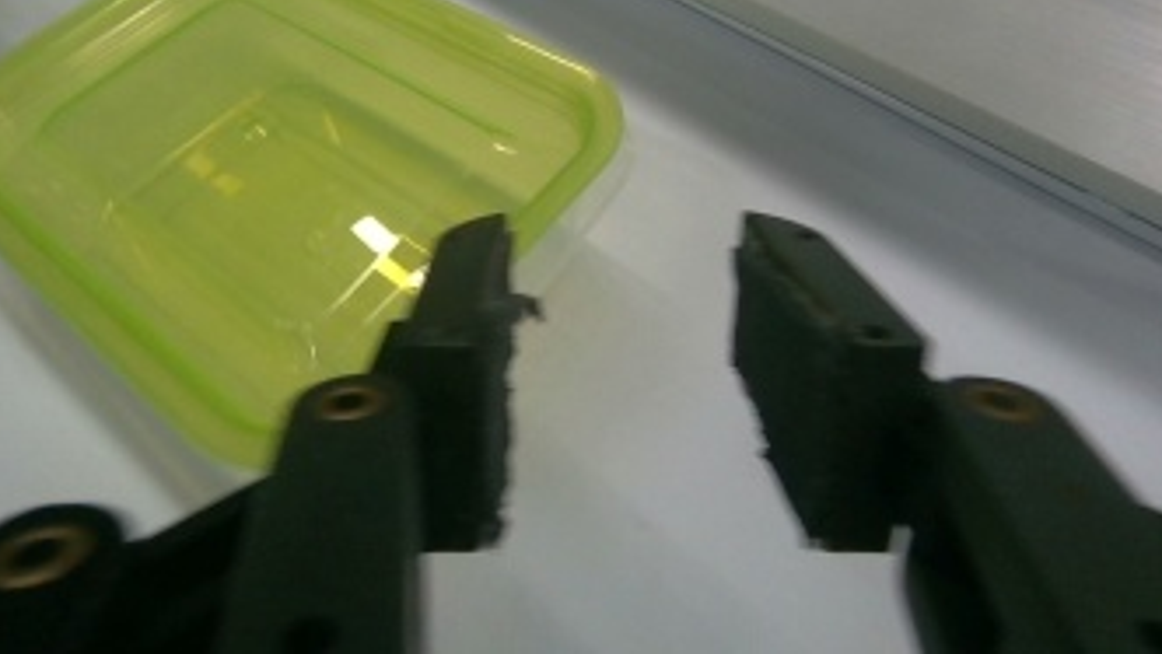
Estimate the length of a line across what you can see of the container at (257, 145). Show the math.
True size: about 11.3 cm
Opposite edges: (53, 306), (502, 28)
Size in the image = sqrt((502 - 53)^2 + (306 - 28)^2) = 528 px
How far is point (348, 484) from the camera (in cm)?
6.0
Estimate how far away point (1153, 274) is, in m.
0.185
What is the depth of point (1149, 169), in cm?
18.5
